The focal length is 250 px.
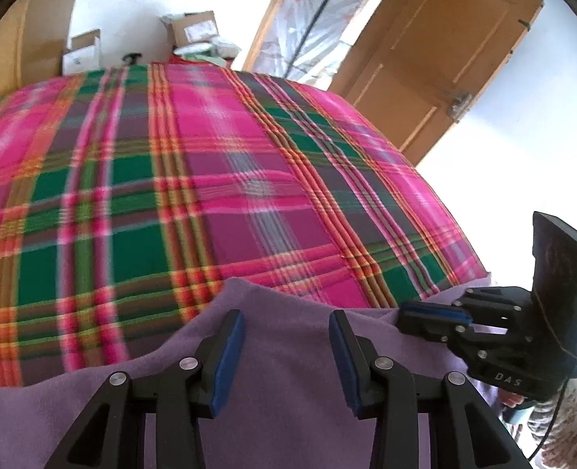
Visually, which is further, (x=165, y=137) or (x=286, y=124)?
(x=286, y=124)

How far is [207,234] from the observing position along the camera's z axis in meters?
0.156

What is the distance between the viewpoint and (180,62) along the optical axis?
0.764 metres

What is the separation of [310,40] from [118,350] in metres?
1.957

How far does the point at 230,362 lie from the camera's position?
8.9 centimetres

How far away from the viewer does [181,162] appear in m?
0.187

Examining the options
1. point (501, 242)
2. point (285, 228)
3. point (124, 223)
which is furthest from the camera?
point (501, 242)

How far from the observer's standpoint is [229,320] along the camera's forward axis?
0.107m

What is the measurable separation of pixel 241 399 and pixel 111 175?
0.178 meters

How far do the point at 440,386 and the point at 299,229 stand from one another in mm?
150

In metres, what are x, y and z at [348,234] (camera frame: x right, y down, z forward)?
(0.053, 0.000, 0.216)

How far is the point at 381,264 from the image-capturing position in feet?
0.687

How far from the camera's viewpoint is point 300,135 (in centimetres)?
29.8

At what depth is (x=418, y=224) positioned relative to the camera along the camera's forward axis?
0.955 feet

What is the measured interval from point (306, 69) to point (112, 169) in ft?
6.271

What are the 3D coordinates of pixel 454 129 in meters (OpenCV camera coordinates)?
(0.936, -0.615, 1.071)

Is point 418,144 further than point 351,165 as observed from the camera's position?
Yes
